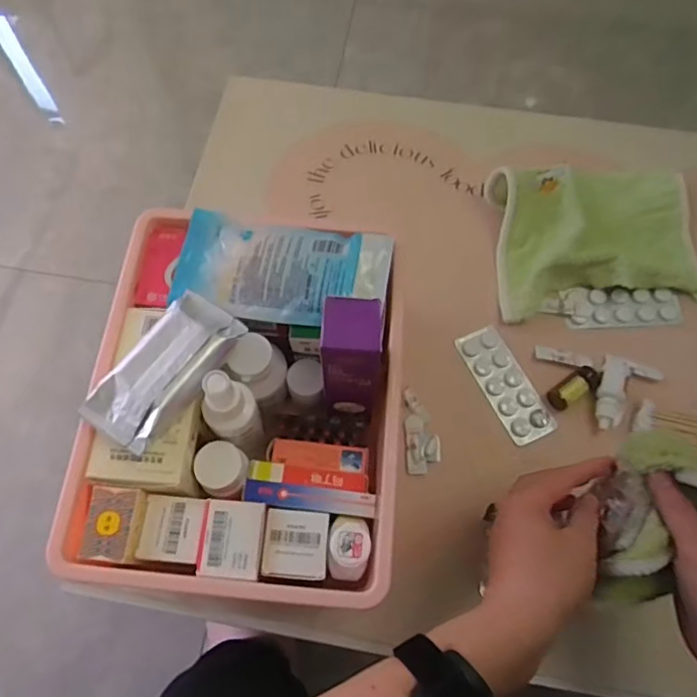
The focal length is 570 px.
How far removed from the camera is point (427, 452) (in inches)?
20.52

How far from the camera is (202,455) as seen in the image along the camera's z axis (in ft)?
1.43

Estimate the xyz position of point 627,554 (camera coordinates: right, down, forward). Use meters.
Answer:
(0.174, 0.130, 0.360)

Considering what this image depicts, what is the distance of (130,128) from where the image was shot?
1.15 metres

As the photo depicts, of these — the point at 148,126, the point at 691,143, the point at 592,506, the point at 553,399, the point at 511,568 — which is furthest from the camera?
the point at 148,126

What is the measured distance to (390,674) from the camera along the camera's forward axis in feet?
1.02

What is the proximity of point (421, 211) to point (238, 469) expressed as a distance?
36.6cm

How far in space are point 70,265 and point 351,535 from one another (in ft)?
2.73

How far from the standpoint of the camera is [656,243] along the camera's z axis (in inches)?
24.61

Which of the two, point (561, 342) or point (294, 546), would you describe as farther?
point (561, 342)

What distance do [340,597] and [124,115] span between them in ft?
3.72

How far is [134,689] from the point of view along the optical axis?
73.3 cm

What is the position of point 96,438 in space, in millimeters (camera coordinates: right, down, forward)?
(-186, 66, 411)

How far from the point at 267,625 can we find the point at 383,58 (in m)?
1.18

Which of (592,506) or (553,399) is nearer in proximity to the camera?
(592,506)

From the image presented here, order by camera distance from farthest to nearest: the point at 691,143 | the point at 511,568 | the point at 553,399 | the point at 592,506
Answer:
the point at 691,143 → the point at 553,399 → the point at 592,506 → the point at 511,568

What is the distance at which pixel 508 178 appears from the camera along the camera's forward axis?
1.949 feet

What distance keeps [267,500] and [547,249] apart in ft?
1.25

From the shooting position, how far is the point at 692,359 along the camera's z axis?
0.56m

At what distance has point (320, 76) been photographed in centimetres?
124.7

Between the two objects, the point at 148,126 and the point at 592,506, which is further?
the point at 148,126

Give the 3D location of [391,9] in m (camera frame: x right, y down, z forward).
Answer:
(0.099, -0.784, 1.324)

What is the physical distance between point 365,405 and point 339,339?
124mm
